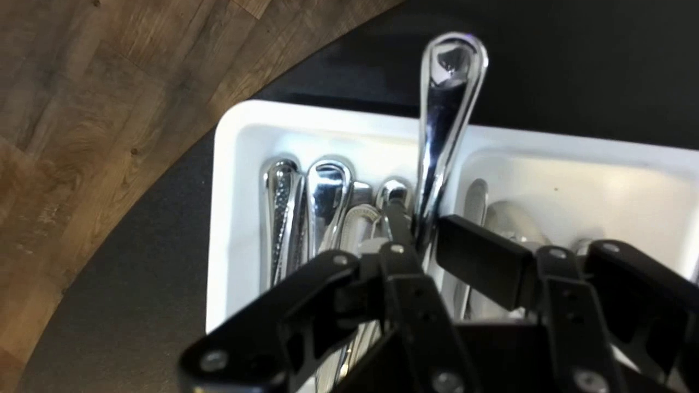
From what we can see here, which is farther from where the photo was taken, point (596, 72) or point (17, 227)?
point (17, 227)

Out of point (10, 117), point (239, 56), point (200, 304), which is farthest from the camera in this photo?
point (10, 117)

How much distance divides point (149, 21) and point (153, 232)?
0.953 m

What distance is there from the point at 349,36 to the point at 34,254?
1305 mm

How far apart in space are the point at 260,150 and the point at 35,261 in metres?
1.283

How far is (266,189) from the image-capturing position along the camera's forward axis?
194 mm

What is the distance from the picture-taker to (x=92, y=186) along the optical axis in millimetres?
1078

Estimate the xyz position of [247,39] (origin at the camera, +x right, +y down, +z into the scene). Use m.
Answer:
(-0.251, -0.379, 0.962)

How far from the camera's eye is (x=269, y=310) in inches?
3.87

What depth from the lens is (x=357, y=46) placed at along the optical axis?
0.200 metres

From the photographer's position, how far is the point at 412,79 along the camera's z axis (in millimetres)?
199

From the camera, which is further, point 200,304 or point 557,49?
point 200,304

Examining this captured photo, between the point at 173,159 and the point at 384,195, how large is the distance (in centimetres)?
97.3

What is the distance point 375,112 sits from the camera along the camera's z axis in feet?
0.666

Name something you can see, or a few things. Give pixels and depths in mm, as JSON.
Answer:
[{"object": "silver utensil", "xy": [438, 141], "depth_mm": 150}, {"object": "black table", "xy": [579, 71], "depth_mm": 190}, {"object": "white tray", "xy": [333, 117], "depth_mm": 184}]

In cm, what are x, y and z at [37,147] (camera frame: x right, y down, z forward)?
(-84.2, -13.3, 107.6)

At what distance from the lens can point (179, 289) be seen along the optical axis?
234 millimetres

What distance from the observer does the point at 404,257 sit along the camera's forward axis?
12.3 centimetres
